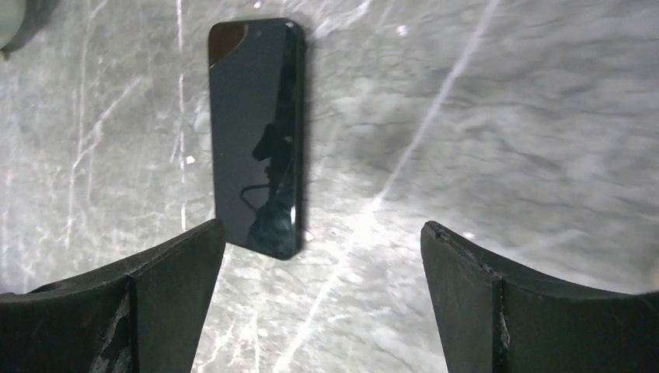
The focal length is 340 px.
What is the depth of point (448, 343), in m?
0.112
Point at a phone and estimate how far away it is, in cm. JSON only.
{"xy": [257, 48], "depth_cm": 20.0}
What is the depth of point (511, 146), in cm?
15.4
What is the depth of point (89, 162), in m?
0.322
